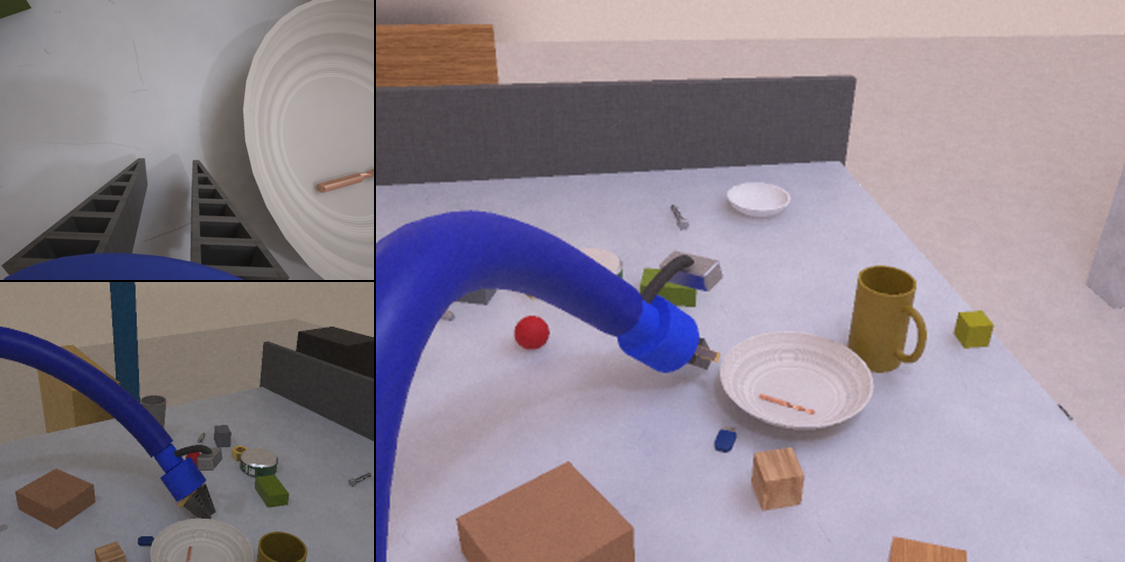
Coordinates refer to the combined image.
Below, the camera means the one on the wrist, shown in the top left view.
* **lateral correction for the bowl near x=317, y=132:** right
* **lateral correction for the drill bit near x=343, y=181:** right
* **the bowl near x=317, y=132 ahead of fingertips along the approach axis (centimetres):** 3.6
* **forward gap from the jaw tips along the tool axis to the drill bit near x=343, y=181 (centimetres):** 1.3
